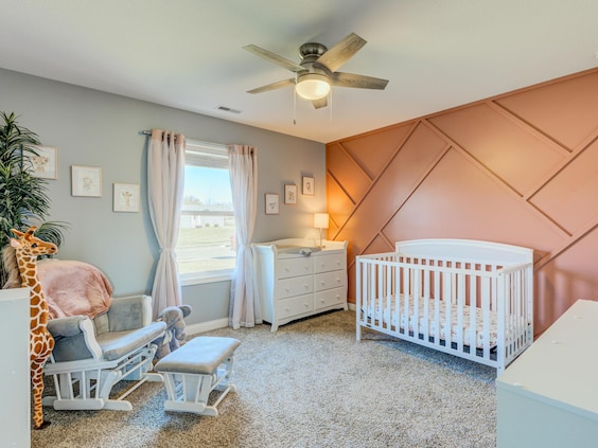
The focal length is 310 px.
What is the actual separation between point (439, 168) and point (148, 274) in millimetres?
3315

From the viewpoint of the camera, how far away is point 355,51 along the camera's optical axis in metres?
1.73

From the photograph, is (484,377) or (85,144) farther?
(85,144)

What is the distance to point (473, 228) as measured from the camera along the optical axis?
3.10 metres

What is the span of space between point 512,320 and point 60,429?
3.21 metres

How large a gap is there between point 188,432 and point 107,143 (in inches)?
101

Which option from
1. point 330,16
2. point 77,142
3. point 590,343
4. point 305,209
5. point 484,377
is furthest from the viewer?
point 305,209

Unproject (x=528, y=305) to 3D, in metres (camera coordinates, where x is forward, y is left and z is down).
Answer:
(2.58, -2.00, 0.71)

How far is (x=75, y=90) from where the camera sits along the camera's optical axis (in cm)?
282

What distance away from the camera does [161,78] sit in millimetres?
2670

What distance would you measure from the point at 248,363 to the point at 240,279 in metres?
1.15

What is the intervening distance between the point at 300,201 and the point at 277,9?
287 cm

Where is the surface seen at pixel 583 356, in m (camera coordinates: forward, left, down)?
(0.99, -0.96, 0.45)

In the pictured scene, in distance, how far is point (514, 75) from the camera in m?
2.47

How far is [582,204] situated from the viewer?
242cm

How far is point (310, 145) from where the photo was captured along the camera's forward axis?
15.0ft

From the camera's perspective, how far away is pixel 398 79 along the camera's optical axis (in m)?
2.60

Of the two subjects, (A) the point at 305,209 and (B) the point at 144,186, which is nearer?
(B) the point at 144,186

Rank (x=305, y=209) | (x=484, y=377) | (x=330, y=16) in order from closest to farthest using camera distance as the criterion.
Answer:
(x=330, y=16) < (x=484, y=377) < (x=305, y=209)

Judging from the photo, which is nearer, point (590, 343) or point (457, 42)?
point (590, 343)

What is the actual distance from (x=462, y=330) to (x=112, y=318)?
285 centimetres

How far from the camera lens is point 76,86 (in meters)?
2.82

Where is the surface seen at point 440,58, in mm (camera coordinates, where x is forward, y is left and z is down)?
(2244, -1059, -1235)
